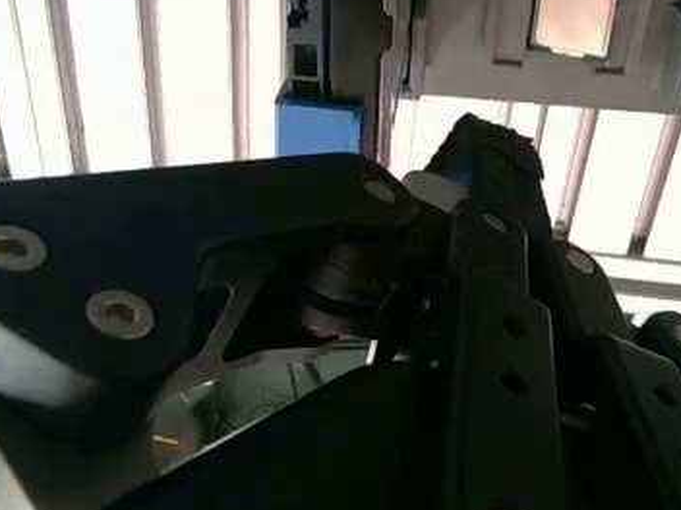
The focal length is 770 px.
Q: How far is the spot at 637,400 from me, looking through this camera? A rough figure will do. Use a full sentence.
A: Measured from the camera, the spot at 637,400 is 9 cm away.
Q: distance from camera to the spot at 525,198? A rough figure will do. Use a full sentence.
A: The photo places the spot at 525,198 at a depth of 14 cm.
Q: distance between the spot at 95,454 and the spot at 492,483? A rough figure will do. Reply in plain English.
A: Straight-line distance, the spot at 95,454 to the spot at 492,483: 4 cm.
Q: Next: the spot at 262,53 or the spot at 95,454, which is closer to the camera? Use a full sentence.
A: In the depth comparison of the spot at 262,53 and the spot at 95,454, the closer one is the spot at 95,454.
